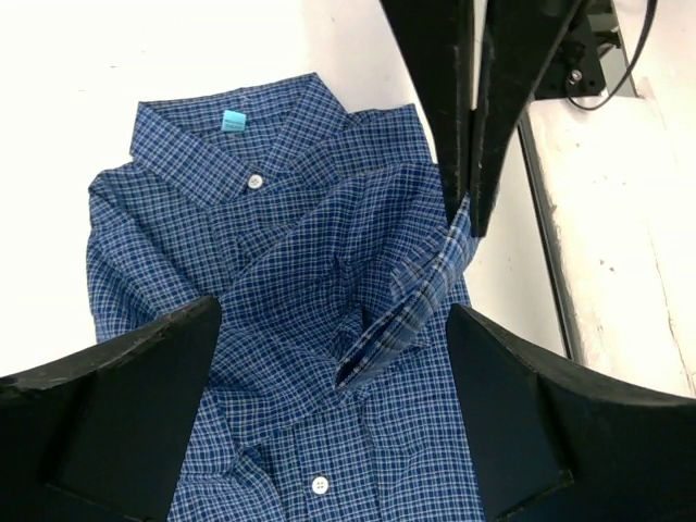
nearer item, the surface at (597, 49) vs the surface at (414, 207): surface at (414, 207)
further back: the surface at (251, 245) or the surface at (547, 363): surface at (251, 245)
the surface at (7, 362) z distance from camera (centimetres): 33.7
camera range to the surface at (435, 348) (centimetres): 34.8
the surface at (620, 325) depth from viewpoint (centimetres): 37.6
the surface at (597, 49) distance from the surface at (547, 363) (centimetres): 47.7
